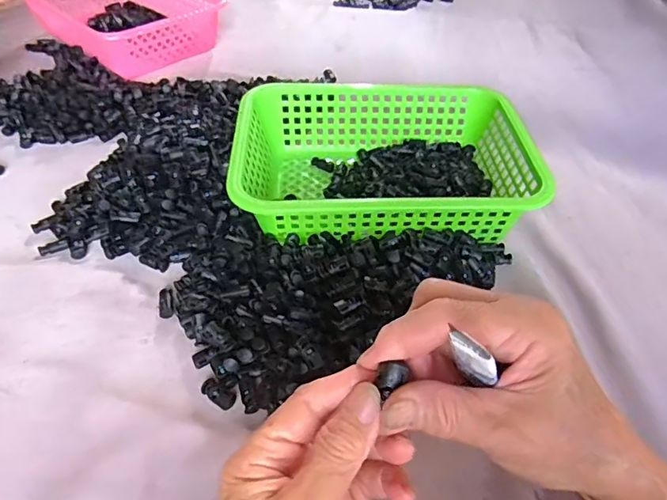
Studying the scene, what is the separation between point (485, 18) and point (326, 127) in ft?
2.065

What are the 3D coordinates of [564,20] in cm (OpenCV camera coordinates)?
(48.8, -48.5, 104.8)

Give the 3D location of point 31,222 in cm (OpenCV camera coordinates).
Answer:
(-30.7, -2.8, 52.8)

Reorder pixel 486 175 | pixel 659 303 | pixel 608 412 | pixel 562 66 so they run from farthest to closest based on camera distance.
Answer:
pixel 562 66 > pixel 486 175 > pixel 659 303 > pixel 608 412

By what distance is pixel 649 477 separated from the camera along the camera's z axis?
0.724ft

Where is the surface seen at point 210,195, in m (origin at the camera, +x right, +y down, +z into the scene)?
(-0.123, -0.054, 0.511)

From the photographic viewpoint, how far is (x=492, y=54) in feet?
2.935

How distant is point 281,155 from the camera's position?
1.991 ft

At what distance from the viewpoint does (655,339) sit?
1.461 feet

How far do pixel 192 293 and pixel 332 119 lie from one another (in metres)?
0.273

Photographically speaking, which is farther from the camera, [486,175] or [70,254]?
[486,175]

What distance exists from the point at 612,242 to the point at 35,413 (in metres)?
0.552

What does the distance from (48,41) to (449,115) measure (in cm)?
64.0

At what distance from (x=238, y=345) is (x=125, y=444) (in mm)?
100

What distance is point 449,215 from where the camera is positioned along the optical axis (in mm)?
467

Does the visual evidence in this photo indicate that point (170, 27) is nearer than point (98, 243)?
No

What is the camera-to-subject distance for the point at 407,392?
0.206 m

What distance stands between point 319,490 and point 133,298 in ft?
1.038

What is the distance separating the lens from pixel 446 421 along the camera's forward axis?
202mm

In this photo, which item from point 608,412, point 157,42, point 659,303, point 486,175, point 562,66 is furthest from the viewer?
point 562,66

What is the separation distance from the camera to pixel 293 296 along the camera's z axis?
0.422 m

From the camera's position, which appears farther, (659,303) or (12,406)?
(659,303)

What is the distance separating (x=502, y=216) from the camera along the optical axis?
18.53 inches
